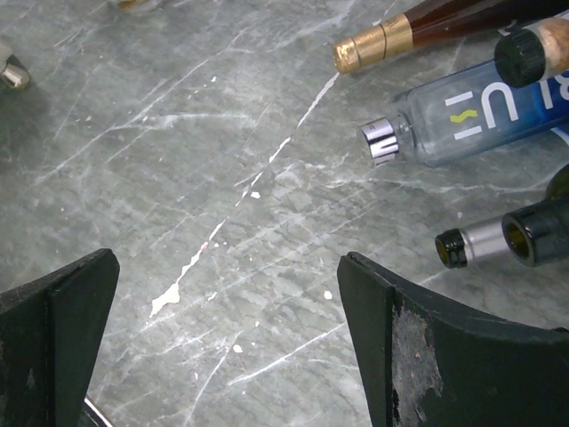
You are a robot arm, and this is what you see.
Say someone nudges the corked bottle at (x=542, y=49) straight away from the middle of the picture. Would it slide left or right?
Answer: right
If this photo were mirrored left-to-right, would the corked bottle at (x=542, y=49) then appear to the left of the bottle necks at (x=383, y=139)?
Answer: yes
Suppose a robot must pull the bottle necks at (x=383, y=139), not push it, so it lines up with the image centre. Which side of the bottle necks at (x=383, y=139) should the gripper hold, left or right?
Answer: left
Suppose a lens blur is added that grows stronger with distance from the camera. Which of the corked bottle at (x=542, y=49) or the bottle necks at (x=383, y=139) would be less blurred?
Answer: the corked bottle
